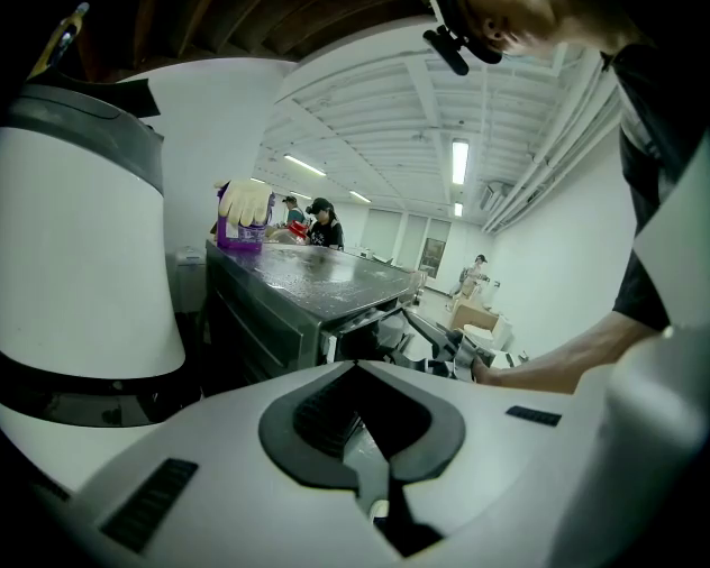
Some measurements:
(1) Does the point at column 378, row 324 lie farther from the camera than pixel column 303, row 133?
Solution: no
(2) Which has the lower depth value, pixel column 480, row 372 or the purple container at column 236, row 240?
Solution: Depth-wise, of pixel column 480, row 372 and the purple container at column 236, row 240, the nearer is pixel column 480, row 372.
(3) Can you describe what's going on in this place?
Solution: Several people are in a white-walled room with exposed ceiling beams and bright strip lights. A person in a dark short-sleeved top leans in close on the right, near a dark, shiny-topped piece of furniture. Others are farther back in the room.
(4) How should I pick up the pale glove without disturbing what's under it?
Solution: Pinch it and lift gently upward.
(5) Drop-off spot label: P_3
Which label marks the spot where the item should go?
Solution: P_3
(6) Report the point-to-point distance between the purple container at column 236, row 240 and the point at column 378, row 324.
Solution: Going straight from the purple container at column 236, row 240 to the point at column 378, row 324 covers 0.41 meters.
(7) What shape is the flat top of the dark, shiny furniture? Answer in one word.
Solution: Rectangular
